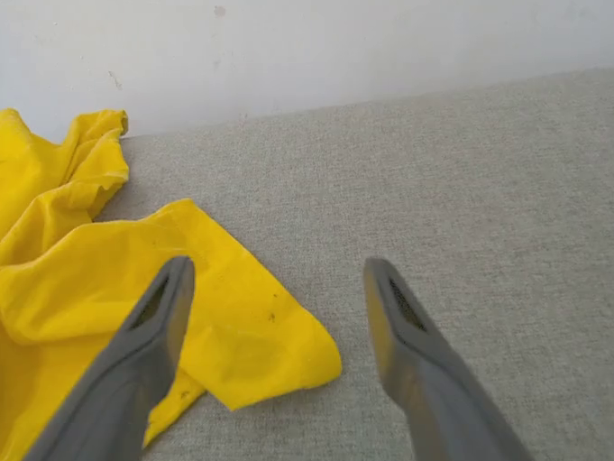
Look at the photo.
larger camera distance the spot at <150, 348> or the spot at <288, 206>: the spot at <288, 206>
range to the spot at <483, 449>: 64 mm
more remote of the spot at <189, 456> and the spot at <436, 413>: the spot at <189, 456>
